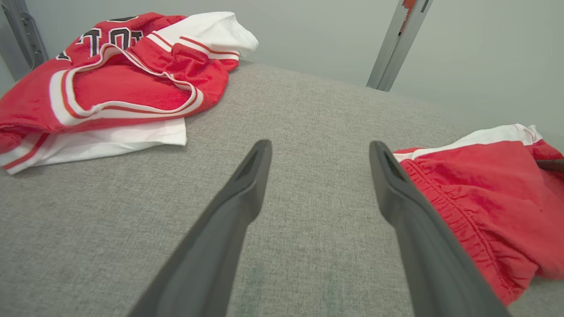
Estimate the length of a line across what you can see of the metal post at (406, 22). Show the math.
Real span ~ 7.7 cm
Edges: (392, 16), (419, 28)
Apparent span = sqrt((419 - 392)**2 + (28 - 16)**2) = 30 px
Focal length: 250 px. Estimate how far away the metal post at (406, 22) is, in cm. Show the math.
Depth = focal length * real span / apparent span = 250 * 7.7 / 30 = 64.2 cm
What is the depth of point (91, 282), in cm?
12.9
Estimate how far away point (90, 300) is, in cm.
12.3
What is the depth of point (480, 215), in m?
0.17
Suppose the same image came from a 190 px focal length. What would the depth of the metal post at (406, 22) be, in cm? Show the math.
Depth = focal length * real span / apparent span = 190 * 7.7 / 30 = 48.8 cm
